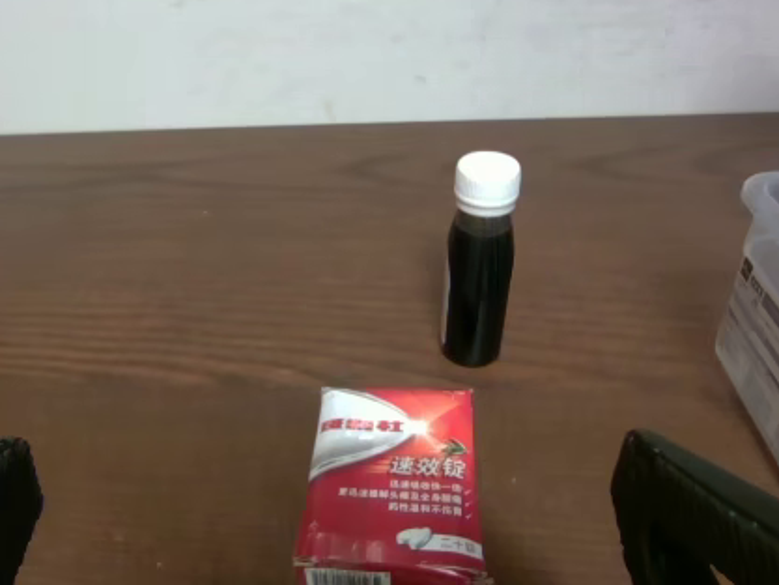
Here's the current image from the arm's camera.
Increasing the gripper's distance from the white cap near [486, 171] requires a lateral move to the left.
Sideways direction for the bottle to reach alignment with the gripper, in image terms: left.
